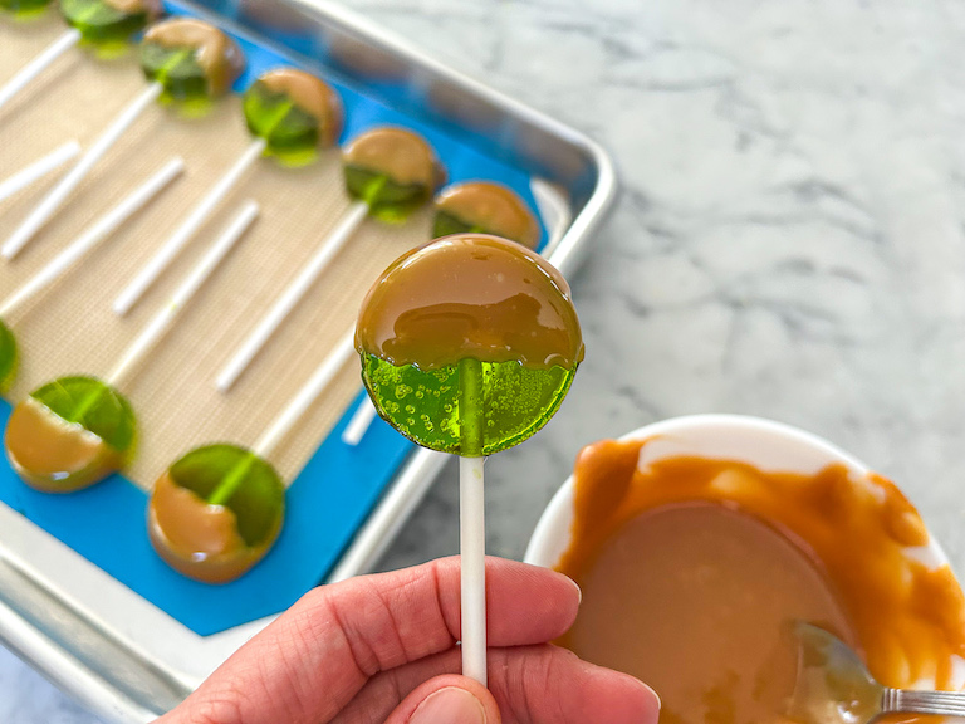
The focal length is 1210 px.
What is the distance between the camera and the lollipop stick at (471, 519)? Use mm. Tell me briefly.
Its depth is about 249 mm.
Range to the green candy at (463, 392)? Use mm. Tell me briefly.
Approximately 241 mm.
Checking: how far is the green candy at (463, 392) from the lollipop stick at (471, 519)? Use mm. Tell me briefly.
It's about 27 mm.
